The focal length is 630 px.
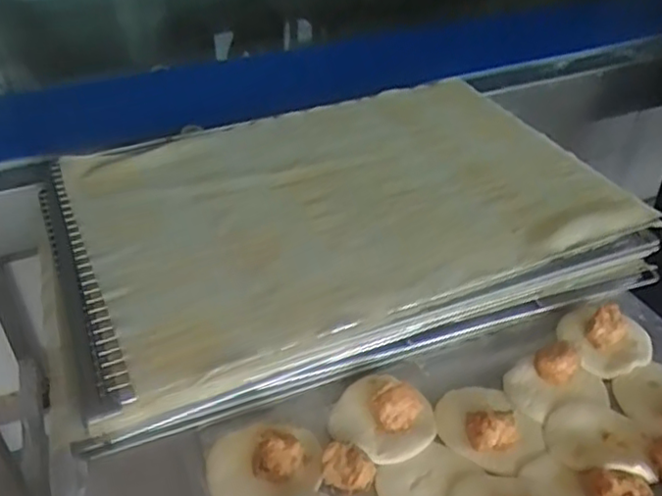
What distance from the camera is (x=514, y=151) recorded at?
768mm

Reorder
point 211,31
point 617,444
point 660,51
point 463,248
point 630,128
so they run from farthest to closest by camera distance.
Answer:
point 630,128 > point 211,31 > point 660,51 > point 463,248 > point 617,444

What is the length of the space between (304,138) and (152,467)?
776mm

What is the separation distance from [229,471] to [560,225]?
1.353 ft

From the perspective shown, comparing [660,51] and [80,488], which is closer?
[660,51]

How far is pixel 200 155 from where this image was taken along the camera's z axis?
2.537 ft

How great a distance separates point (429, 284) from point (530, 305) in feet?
0.386

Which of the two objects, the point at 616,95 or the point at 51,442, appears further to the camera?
the point at 51,442

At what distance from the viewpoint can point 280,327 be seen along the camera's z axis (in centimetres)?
56.0

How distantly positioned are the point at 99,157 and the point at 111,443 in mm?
399

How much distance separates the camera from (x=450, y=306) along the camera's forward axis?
23.81 inches

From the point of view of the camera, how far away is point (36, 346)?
148.6cm

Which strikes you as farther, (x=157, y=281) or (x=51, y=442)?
(x=51, y=442)

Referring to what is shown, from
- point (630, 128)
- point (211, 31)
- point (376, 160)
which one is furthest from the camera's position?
point (630, 128)

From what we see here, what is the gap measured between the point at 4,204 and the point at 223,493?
0.507m

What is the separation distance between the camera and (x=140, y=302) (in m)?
0.578

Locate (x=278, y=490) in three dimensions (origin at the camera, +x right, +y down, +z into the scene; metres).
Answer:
(-0.044, 0.199, 0.517)

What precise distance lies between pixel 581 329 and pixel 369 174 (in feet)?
0.934

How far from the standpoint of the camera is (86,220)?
2.261 feet

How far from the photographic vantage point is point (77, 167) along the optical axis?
0.784m

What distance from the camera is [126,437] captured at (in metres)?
0.526

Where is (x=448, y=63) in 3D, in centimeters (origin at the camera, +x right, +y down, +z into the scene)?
(24.5, -38.5, 132.4)

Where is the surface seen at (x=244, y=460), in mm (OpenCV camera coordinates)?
(-72, 178, 526)
